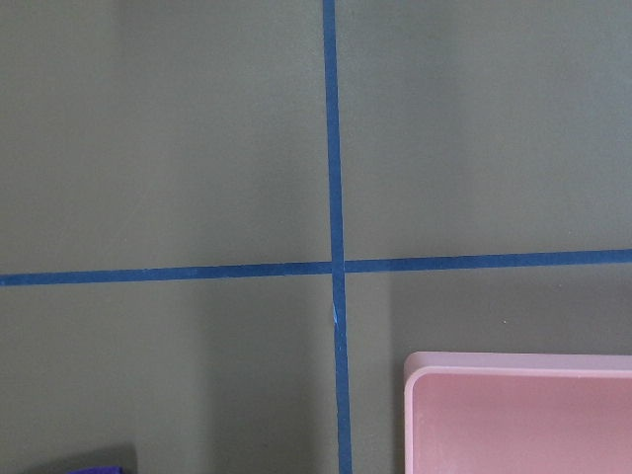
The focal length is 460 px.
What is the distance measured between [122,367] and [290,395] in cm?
14.2

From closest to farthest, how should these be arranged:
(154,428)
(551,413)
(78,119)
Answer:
(551,413)
(154,428)
(78,119)

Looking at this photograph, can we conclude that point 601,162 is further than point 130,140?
No

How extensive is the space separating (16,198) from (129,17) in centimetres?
18.8

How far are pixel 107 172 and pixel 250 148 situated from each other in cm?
12.6

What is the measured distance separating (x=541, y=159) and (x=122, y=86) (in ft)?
1.162

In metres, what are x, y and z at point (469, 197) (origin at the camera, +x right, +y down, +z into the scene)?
(0.121, -0.030, 0.363)

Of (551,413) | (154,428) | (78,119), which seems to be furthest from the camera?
(78,119)

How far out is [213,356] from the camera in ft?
1.221

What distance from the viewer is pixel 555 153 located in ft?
1.177

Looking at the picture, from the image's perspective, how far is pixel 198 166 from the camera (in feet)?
1.262

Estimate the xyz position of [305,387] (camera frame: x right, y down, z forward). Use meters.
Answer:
(-0.009, 0.121, 0.364)

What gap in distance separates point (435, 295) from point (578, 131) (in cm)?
17.1

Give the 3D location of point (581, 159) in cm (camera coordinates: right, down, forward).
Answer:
(20.7, -6.0, 35.7)

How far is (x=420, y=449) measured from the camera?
34.9 cm

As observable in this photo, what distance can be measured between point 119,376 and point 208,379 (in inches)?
2.98

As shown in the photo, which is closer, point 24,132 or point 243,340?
point 243,340

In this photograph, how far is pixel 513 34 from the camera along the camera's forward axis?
1.208 feet

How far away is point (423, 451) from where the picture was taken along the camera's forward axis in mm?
349

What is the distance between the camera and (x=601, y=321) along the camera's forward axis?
34.7cm

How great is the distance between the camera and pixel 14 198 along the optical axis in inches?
15.67

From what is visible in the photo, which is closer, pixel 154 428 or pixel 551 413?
pixel 551 413

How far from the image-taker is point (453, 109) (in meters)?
0.369
